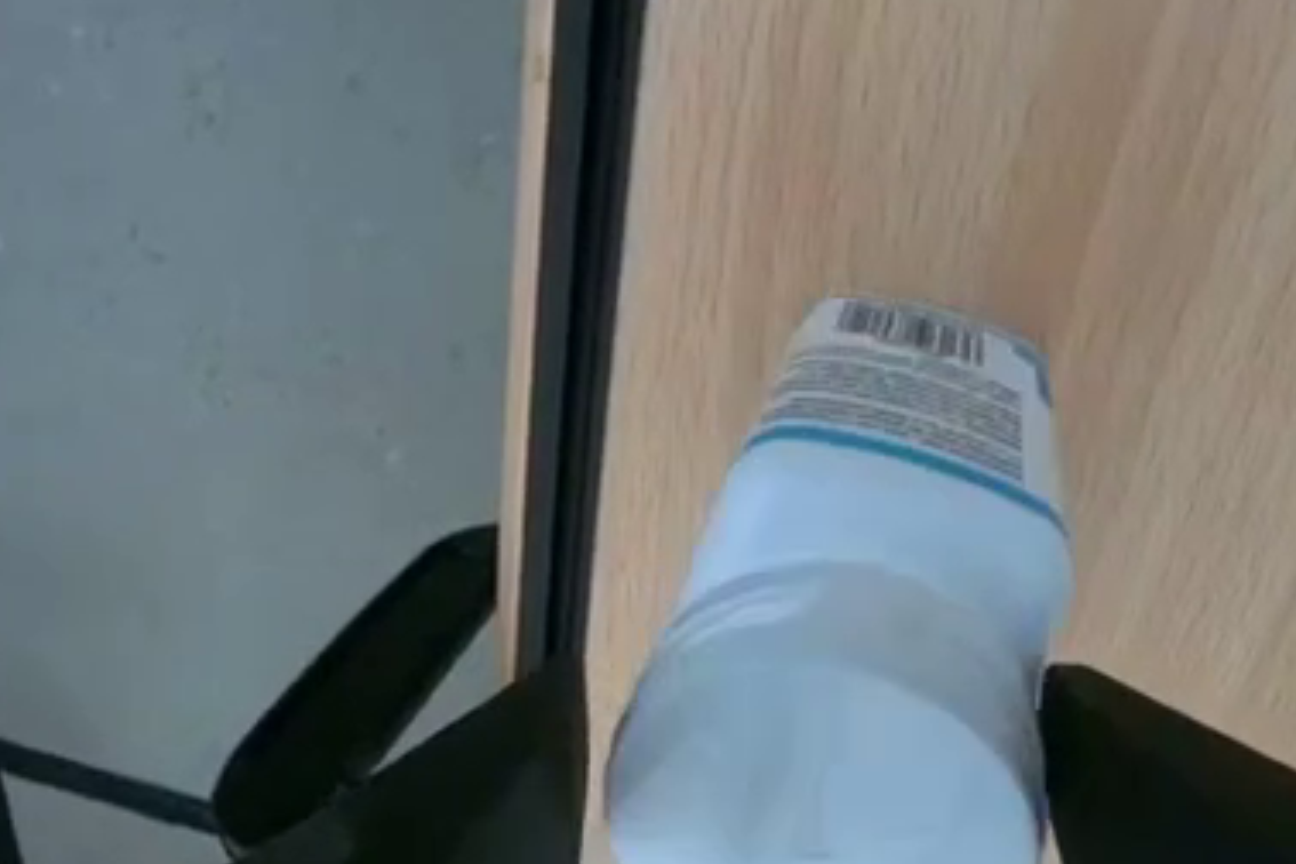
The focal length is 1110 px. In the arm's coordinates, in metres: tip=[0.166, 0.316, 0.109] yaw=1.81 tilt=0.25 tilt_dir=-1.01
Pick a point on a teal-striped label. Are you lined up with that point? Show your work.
Teal-striped label: pixel (906, 406)
Where the gripper would land: (832, 708)
Error right in the image ≈ 0.004 m
Error up in the image ≈ 0.024 m
Image right, in the arm's axes = (cos(yaw), sin(yaw)) = (cos(1.81), sin(1.81)) = (-0.237, 0.972)
Image up, in the arm's axes = (-sin(yaw), cos(yaw)) = (-0.972, -0.237)
Move = error right × image right + error up × image up = 0.004 × (-0.237, 0.972) + 0.024 × (-0.972, -0.237) = (-0.024, -0.002) m
New position = tip + move = (0.166, 0.316) + (-0.024, -0.002) = (0.142, 0.314) m
Length of the move = √((-0.024)² + (-0.002)²) = 0.024 m
Lined up (within 0.02 m)? 0.024 ≥ 0.02, so no
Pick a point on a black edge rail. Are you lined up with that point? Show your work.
Black edge rail: pixel (584, 265)
Where the gripper would land: (832, 708)
Error right in the image ≈ -0.051 m
Error up in the image ≈ 0.027 m
Image right, in the arm's axes = (cos(yaw), sin(yaw)) = (cos(1.81), sin(1.81)) = (-0.237, 0.972)
Image up, in the arm's axes = (-sin(yaw), cos(yaw)) = (-0.972, -0.237)
Move = error right × image right + error up × image up = -0.051 × (-0.237, 0.972) + 0.027 × (-0.972, -0.237) = (-0.014, -0.056) m
New position = tip + move = (0.166, 0.316) + (-0.014, -0.056) = (0.152, 0.260) m
Length of the move = √((-0.014)² + (-0.056)²) = 0.058 m
Lined up (within 0.02 m)? 0.058 ≥ 0.02, so no
